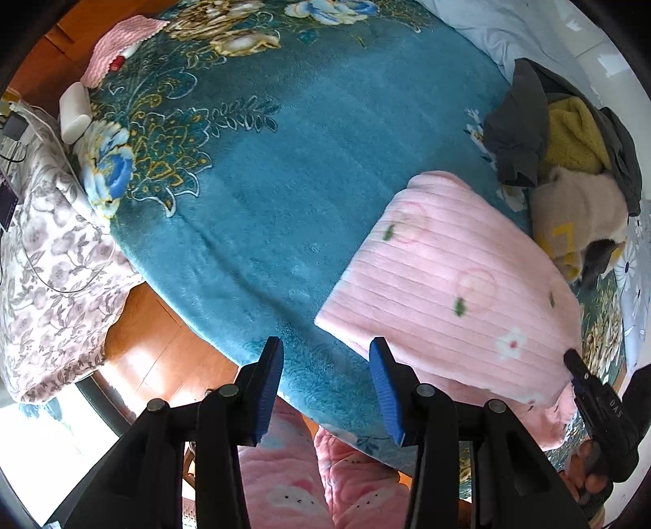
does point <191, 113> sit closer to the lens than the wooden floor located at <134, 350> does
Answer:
Yes
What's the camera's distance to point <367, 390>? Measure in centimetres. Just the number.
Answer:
28.6
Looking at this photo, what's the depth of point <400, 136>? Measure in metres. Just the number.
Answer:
0.281
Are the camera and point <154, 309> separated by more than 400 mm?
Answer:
Yes
